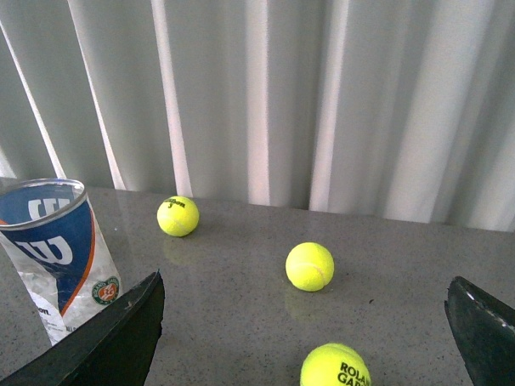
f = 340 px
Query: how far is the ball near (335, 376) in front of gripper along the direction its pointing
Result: 10.9 centimeters
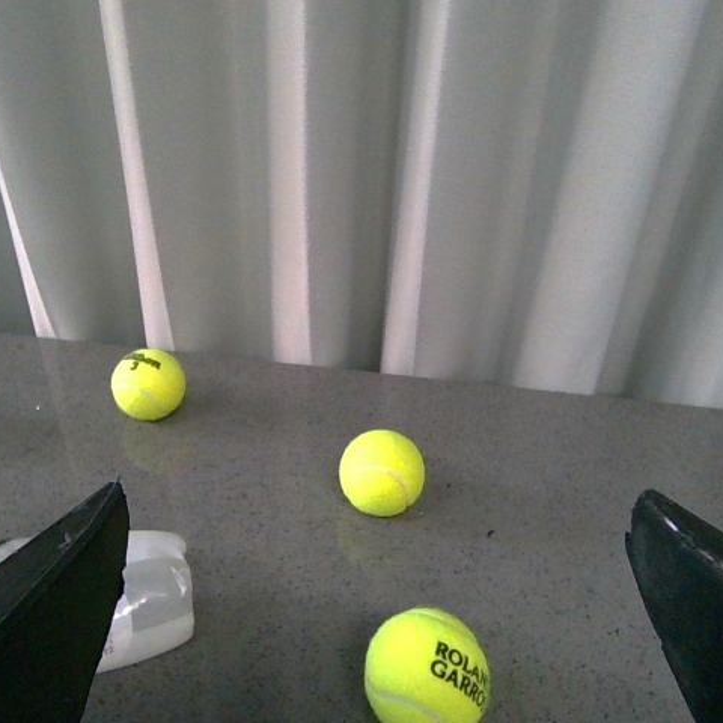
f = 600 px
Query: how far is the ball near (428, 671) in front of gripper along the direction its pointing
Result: 10.7 centimeters
